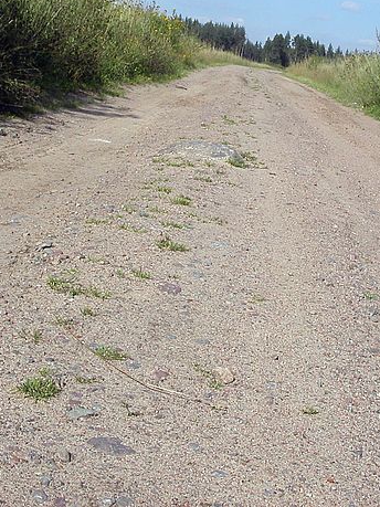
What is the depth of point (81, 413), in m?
3.309
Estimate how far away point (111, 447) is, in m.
3.098
